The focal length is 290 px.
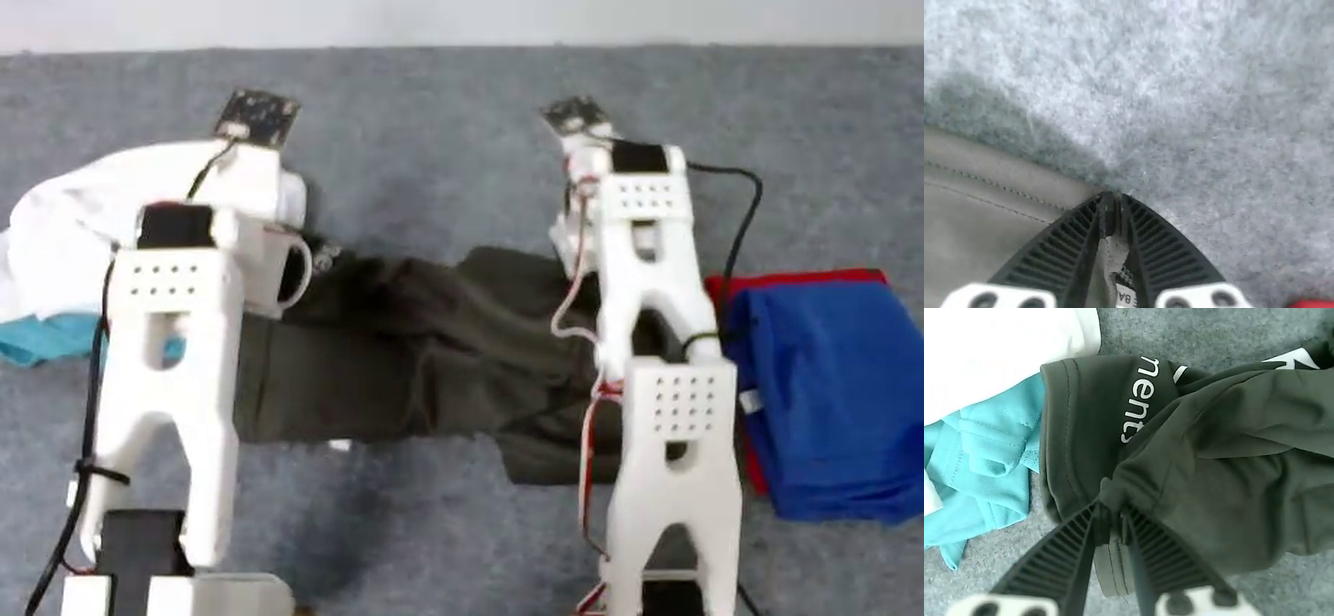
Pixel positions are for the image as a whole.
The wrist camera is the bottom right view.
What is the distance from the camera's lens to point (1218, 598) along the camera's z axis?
7.6 cm

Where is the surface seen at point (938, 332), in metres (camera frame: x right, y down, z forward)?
(-0.099, -0.069, 0.152)

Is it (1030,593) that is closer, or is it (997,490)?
(1030,593)

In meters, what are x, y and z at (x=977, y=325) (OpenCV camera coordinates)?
(-0.078, -0.072, 0.150)

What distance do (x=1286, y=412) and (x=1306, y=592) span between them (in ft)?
0.461

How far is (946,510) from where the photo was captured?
20.1 cm

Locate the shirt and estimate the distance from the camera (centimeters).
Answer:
(1231, 456), 18.1 centimeters

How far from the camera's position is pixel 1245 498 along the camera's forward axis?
19.0 cm

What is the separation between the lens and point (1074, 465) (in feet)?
0.505

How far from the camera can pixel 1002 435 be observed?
0.160 m

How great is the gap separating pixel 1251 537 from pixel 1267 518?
0.66 inches

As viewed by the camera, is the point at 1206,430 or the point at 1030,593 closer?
the point at 1030,593

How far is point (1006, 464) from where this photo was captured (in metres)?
0.154

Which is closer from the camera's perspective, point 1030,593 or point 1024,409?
point 1030,593

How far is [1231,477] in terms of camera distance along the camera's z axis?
188mm

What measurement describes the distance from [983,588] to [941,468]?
10.3 cm

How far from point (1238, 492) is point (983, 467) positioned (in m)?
0.156

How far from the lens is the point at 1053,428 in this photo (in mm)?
146
